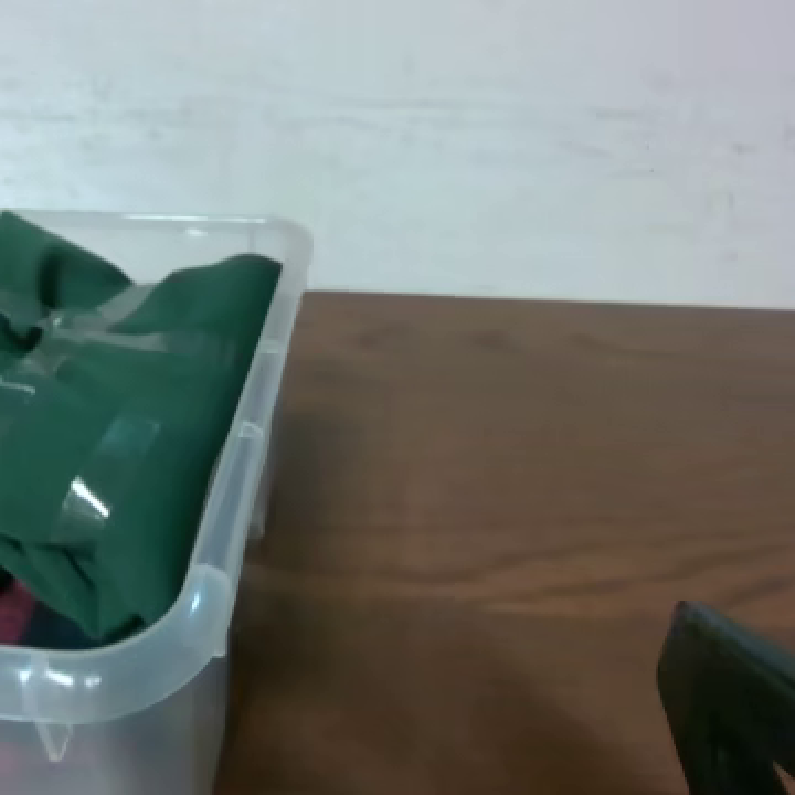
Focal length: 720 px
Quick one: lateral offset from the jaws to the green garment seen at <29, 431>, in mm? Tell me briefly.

From here, 79 mm to the left.

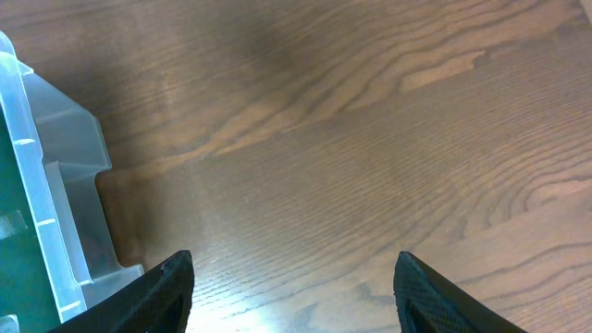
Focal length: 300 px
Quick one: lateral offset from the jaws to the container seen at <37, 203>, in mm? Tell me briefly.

From here, 155 mm to the left.

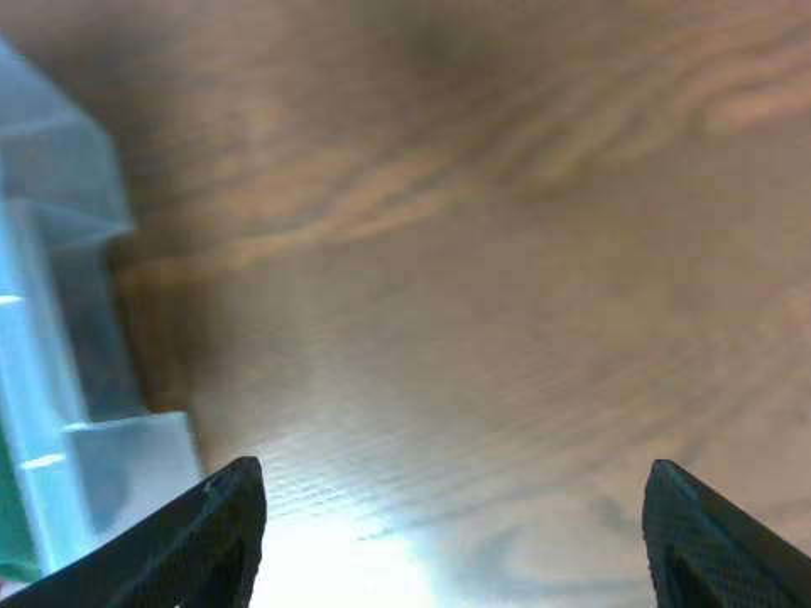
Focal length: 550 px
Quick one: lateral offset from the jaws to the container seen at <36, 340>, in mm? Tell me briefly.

From here, 133 mm to the left.

